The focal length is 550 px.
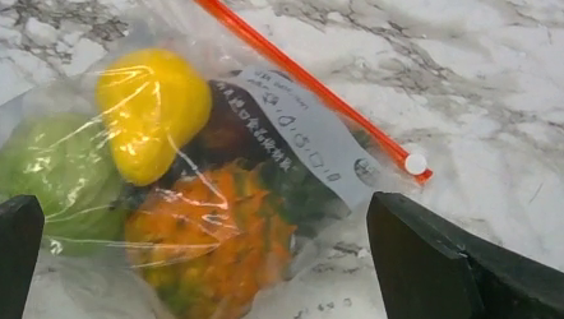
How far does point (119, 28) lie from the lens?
489mm

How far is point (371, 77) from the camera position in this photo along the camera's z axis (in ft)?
1.532

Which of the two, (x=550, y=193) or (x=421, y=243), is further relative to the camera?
(x=550, y=193)

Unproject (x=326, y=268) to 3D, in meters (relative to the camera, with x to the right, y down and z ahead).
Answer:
(0.031, 0.079, 0.409)

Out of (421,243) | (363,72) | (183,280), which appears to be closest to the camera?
(421,243)

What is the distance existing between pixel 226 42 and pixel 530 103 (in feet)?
0.828

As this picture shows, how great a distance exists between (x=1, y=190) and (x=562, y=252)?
384 millimetres

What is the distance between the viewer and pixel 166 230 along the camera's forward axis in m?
0.319

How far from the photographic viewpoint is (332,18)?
1.606ft

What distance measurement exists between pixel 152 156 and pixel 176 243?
0.053 metres

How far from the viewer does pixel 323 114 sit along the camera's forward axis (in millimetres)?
368

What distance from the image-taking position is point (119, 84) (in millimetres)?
332

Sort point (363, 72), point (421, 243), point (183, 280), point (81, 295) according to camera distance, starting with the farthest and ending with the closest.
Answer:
point (363, 72) > point (81, 295) > point (183, 280) > point (421, 243)

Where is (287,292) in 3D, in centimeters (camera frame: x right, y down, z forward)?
(0.3, 9.5, 40.3)

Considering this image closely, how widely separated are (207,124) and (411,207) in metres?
0.223

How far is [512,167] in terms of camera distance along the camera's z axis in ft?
1.431

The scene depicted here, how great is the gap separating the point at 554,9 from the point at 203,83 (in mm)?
326

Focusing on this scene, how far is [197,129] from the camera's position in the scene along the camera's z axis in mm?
337

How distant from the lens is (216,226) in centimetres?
32.2

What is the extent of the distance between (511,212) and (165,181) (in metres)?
0.257

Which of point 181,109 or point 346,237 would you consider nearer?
point 181,109

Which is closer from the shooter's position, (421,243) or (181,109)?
(421,243)

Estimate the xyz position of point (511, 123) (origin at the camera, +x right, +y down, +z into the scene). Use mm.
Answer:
(178, -29, 449)
